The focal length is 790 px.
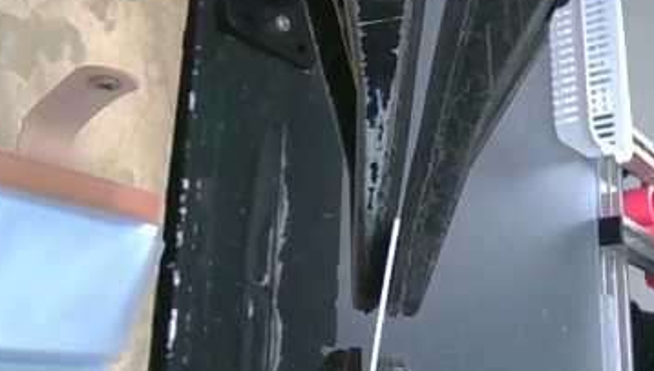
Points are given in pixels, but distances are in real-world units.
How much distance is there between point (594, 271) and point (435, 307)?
0.953 feet

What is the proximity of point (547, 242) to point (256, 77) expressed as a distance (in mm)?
346

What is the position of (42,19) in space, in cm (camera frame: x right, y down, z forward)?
(-12.0, -7.0, 35.3)

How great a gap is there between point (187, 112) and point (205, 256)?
7.2cm

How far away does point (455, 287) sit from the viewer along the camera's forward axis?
547 millimetres

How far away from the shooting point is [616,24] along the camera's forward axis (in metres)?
0.759

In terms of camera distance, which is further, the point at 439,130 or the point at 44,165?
the point at 44,165

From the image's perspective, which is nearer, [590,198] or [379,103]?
[379,103]

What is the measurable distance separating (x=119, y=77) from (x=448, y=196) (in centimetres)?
18.5

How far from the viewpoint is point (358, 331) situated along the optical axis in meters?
0.460

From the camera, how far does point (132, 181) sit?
1.225ft

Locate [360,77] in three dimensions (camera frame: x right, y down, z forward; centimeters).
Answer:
(0.6, -1.8, 13.1)

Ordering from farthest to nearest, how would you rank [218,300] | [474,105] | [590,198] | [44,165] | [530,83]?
[590,198] > [530,83] > [218,300] > [44,165] > [474,105]

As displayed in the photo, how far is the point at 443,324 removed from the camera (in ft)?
1.734

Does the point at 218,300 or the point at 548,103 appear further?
the point at 548,103

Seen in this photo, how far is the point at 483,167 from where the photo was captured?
24.08 inches

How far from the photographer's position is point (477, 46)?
12.6 centimetres

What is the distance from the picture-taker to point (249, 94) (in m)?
0.434

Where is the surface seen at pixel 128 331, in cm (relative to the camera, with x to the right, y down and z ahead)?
(-8.2, 6.2, 33.5)

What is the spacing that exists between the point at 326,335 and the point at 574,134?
1.329 feet

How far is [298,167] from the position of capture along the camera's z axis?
44.9 cm

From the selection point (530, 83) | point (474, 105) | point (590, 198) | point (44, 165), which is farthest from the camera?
point (590, 198)

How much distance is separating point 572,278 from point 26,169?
1.734 feet
